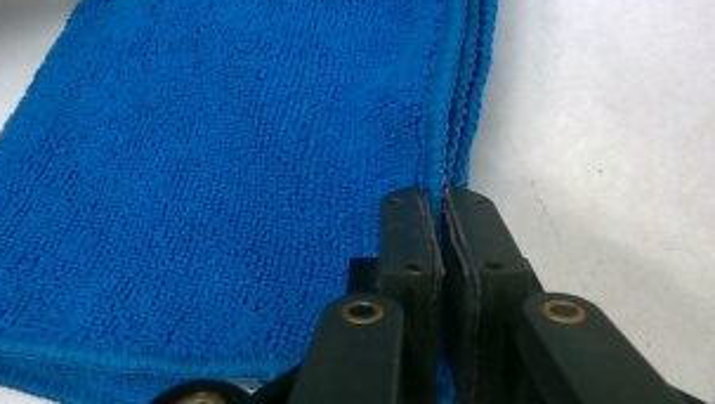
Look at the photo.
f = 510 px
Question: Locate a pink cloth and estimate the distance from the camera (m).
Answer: I can't see the pink cloth here.

